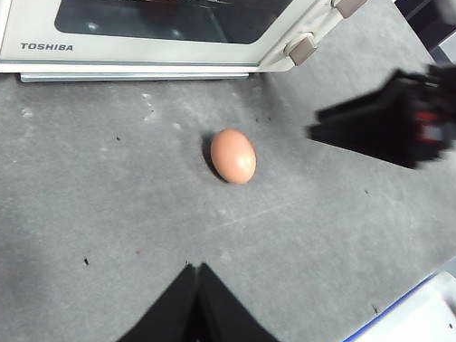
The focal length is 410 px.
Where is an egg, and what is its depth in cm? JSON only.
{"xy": [232, 148], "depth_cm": 41.4}
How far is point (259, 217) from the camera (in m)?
0.431
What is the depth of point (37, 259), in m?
0.298
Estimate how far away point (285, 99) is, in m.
0.560
